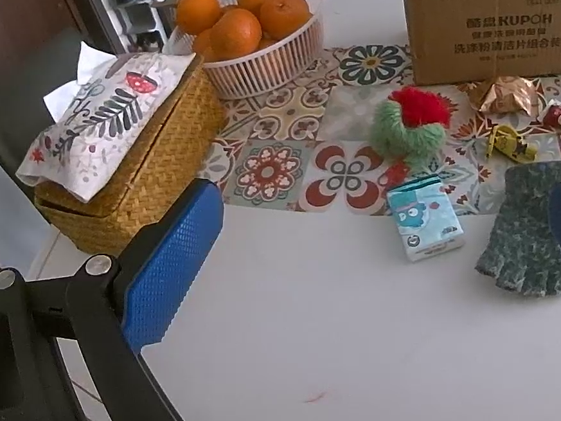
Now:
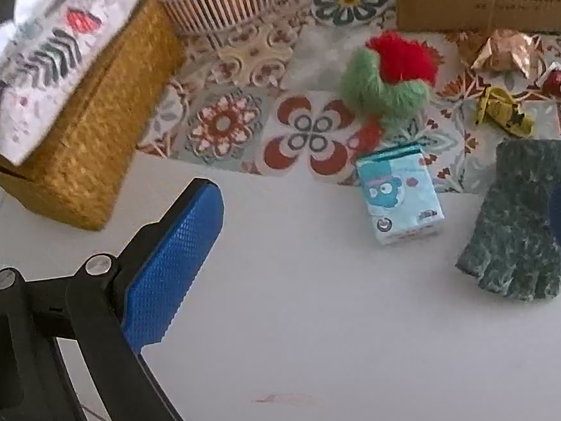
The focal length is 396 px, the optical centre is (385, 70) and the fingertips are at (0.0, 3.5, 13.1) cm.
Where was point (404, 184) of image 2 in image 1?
[428, 208]
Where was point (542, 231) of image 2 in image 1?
[547, 237]
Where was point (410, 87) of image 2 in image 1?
[429, 129]
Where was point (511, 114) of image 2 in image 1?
[515, 146]
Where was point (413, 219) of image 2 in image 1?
[437, 234]
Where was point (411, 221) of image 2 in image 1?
[436, 236]
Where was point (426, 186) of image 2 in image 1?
[447, 207]
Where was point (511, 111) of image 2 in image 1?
[516, 143]
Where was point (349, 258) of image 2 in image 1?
[382, 272]
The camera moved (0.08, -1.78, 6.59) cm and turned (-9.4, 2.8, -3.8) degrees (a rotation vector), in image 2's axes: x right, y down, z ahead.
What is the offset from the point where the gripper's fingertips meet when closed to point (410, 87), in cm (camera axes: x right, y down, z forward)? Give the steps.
Same point in image 1: (429, 129)
Lens distortion: small
Without the rotation = (429, 129) rotated by (9.4, -2.8, 3.8) degrees = (407, 66)
Parallax in y = 66 - 87 = -21 px
Pixels from centre = 66 - 70 = -4 px
Depth = (focal length × move down - pixels from centre × move ahead) / parallax = (396 × (-1.78) - (-4) × 6.59) / (-21) = (-704.88 - (-26.36)) / (-21) = -678.52 / (-21) = 32.3 cm
Right of the camera = (x - centre x) × depth / focal length = (410 - 385) × 32.3 / 396 = 2.0 cm
Down from the camera = (y - centre y) × depth / focal length = (87 - 70) × 32.3 / 396 = 1.4 cm
From the fingertips = (right, down, depth) - fingertips = (2.0, 1.4, 32.3) - (0.0, 3.5, 13.1) = (2.0, -2.1, 19.2) cm
Between the fingers? no
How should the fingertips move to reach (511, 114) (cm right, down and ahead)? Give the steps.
Same point in image 1: (515, 146)
Lens distortion: too large to triangulate
Estimated depth ≈ 33.6 cm
Right of the camera ≈ 11.1 cm
Down from the camera ≈ 3.9 cm
From the fingertips = (right, down, depth) - fingertips = (11.1, 3.9, 33.6) - (0.0, 3.5, 13.1) = (11.1, 0.4, 20.5) cm
Between the fingers? no
